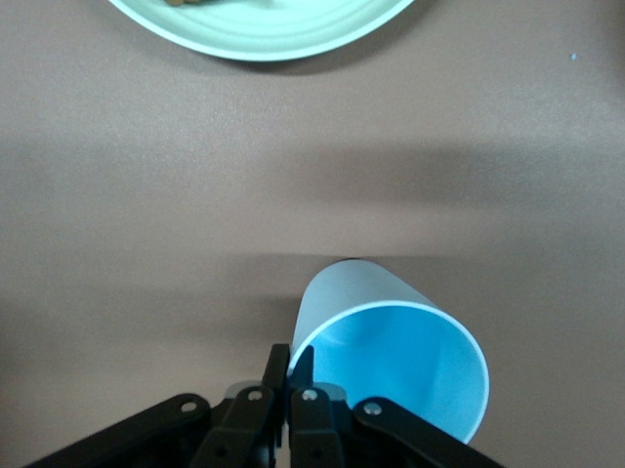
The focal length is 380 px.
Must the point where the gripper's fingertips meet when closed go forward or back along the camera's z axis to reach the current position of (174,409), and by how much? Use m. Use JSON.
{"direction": "back", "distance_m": 0.056}

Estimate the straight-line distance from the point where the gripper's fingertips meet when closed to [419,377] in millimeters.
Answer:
59

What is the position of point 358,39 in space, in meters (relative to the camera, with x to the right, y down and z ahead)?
(0.021, -0.098, 0.185)

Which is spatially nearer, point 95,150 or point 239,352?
point 95,150

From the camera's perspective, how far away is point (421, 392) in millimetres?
167

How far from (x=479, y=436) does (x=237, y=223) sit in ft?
0.654

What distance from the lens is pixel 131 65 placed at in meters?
0.191

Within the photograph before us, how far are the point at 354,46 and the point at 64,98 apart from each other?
0.152 metres

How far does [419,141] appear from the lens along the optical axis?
196mm

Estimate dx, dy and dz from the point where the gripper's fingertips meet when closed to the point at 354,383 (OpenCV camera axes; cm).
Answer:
(3.0, 1.2, 2.9)

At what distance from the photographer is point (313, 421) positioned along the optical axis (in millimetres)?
101

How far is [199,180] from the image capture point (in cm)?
20.4

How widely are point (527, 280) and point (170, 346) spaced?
0.212 m

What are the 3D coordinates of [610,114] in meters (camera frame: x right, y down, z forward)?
(0.149, -0.063, 0.190)

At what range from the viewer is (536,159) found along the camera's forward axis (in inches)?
7.72

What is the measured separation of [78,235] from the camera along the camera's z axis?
0.213m

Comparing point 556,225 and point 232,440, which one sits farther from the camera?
point 556,225

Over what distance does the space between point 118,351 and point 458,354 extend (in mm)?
196

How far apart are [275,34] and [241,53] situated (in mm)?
25

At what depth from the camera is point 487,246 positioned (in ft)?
0.681

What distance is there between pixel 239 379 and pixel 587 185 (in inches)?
8.86

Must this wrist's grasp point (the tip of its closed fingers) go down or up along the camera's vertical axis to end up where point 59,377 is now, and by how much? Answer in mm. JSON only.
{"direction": "down", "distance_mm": 26}

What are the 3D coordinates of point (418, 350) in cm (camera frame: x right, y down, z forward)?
(4.9, 5.4, 18.1)

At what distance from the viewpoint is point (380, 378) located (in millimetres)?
193

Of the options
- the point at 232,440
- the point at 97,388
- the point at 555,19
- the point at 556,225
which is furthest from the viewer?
the point at 97,388

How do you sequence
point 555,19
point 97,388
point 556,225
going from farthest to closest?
point 97,388 > point 556,225 > point 555,19

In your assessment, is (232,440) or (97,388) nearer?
(232,440)
